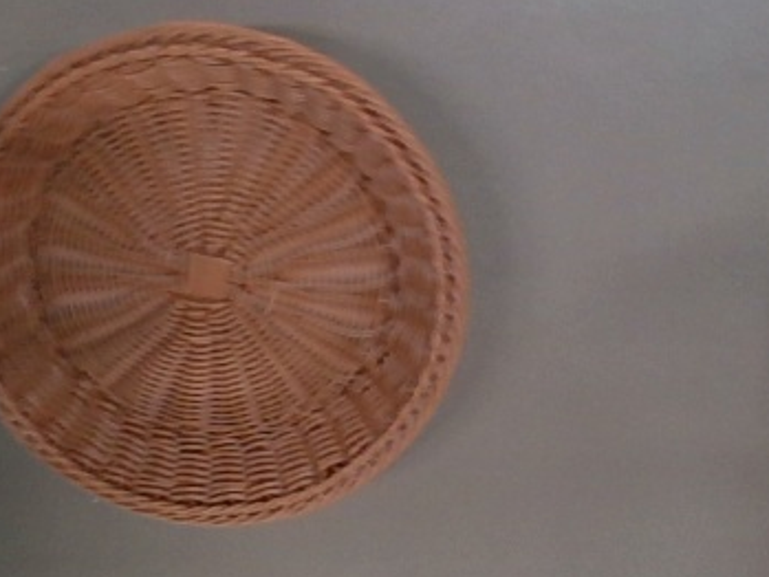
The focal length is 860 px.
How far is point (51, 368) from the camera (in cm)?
53.0
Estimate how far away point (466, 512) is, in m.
0.565
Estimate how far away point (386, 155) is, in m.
0.449
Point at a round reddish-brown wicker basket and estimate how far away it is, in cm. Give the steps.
Location: (208, 271)
Endpoints: (206, 25), (206, 523)
Size in pixels = 523 - 25 = 498 px
Physical size: about 29.1 cm
Depth = focal length * physical size / size in pixels = 860 * 29.1 / 498 = 50.3 cm
